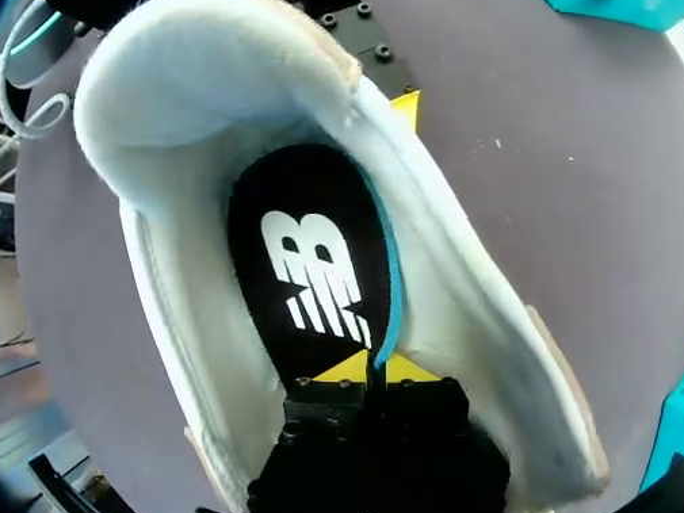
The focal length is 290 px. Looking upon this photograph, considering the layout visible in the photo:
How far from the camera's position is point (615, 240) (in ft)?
0.409

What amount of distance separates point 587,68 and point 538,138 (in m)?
0.103

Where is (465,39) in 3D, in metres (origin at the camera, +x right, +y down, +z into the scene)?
(0.073, -0.137, 0.129)

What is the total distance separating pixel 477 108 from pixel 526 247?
0.271ft

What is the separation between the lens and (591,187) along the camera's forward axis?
12.5 cm

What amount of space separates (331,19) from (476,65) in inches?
4.11

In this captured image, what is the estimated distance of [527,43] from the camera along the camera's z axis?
12.4cm

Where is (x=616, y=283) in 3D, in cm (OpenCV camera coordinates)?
(18.5, 2.1, 12.6)

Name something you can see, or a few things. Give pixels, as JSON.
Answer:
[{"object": "black insole", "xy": [310, 255]}, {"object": "white padded collar", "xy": [197, 65]}]

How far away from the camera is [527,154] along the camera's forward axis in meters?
0.129

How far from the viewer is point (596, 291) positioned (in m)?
0.128

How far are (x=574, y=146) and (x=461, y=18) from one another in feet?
0.378

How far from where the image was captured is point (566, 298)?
0.427 feet

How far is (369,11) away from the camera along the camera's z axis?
75 mm

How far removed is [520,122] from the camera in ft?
0.422
